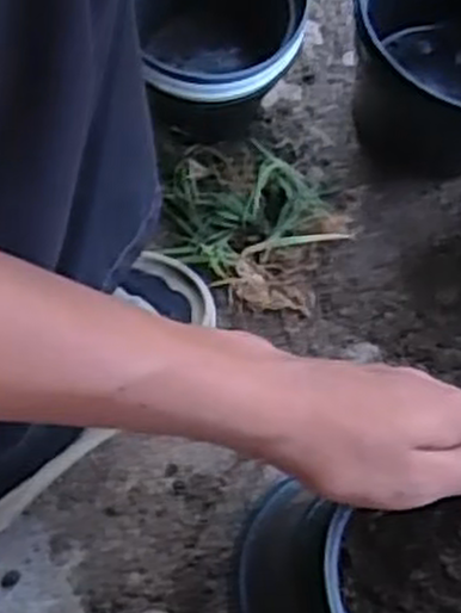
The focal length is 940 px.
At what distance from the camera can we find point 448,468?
1.351ft

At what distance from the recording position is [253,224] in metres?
0.667

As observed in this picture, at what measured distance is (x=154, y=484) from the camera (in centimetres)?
64.2

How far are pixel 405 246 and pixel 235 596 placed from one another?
287 millimetres

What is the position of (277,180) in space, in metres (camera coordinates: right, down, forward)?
(0.034, -0.092, 0.693)

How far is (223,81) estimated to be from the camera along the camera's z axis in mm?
616

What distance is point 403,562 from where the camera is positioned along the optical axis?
0.436 m

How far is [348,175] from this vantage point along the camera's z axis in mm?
728

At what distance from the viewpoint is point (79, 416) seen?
13.25 inches

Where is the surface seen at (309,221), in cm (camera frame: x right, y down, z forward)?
(5.5, -5.9, 66.2)

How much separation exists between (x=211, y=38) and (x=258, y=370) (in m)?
0.404

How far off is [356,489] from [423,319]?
315mm

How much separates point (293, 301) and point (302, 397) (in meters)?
0.293

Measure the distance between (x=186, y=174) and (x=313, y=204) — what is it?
9.4 cm

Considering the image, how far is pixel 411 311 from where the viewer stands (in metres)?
0.694

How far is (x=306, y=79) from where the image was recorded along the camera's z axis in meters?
0.749

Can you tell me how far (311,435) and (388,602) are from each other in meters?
0.107

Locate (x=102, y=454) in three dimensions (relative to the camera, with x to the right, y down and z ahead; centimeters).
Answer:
(-8.9, 10.3, 64.9)
